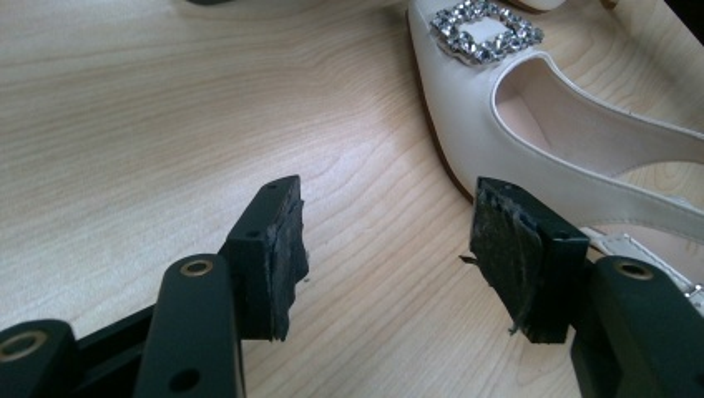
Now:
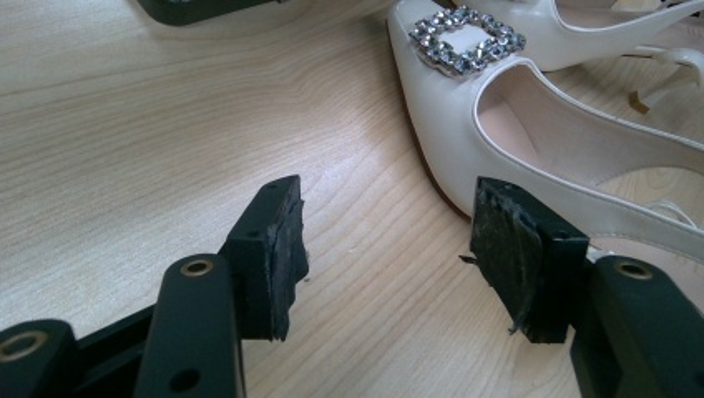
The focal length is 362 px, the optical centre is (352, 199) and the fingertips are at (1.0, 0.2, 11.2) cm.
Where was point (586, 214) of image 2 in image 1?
[601, 201]
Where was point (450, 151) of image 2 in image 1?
[467, 139]
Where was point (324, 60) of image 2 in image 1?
[345, 47]
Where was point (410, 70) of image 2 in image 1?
[429, 59]
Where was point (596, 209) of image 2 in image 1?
[611, 196]
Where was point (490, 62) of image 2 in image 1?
[509, 53]
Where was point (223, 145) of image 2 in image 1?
[245, 121]
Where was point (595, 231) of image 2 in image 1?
[609, 217]
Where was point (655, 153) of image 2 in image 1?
[668, 147]
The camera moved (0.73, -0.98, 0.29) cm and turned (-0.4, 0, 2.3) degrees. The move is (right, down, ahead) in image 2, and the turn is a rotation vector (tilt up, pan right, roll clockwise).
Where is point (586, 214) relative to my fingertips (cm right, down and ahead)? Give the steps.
Same point in image 1: (601, 201)
Lens distortion: small
With the camera's turn undone = (601, 201) rotated by (0.4, 0, -2.3) degrees = (601, 188)
Parallax in y = 188 - 214 = -26 px
Pixels from centre = 188 - 199 = -11 px
Depth = (focal length * move down - pixels from centre * move ahead) / parallax = (362 * (-0.98) - (-11) * 0.29) / (-26) = (-354.76 - (-3.19)) / (-26) = -351.57 / (-26) = 13.5 cm
Right of the camera = (x - centre x) * depth / focal length = (586 - 352) * 13.5 / 362 = 8.7 cm
Down from the camera = (y - centre y) * depth / focal length = (214 - 199) * 13.5 / 362 = 0.6 cm
From the fingertips = (right, down, depth) - fingertips = (8.7, 0.6, 13.5) - (1.0, 0.2, 11.2) = (7.7, 0.4, 2.3) cm
Between the fingers? no
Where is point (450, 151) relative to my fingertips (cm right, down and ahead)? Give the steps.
Same point in image 1: (467, 139)
Lens distortion: small
With the camera's turn undone = (467, 139) rotated by (0.4, 0, -2.3) degrees = (465, 132)
Parallax in y = 132 - 151 = -19 px
Pixels from centre = 132 - 199 = -67 px
Depth = (focal length * move down - pixels from centre * move ahead) / parallax = (362 * (-0.98) - (-67) * 0.29) / (-19) = (-354.76 - (-19.43)) / (-19) = -335.33 / (-19) = 17.6 cm
Right of the camera = (x - centre x) * depth / focal length = (450 - 352) * 17.6 / 362 = 4.8 cm
Down from the camera = (y - centre y) * depth / focal length = (151 - 199) * 17.6 / 362 = -2.3 cm
From the fingertips = (right, down, depth) - fingertips = (4.8, -2.3, 17.6) - (1.0, 0.2, 11.2) = (3.8, -2.5, 6.4) cm
Between the fingers? no
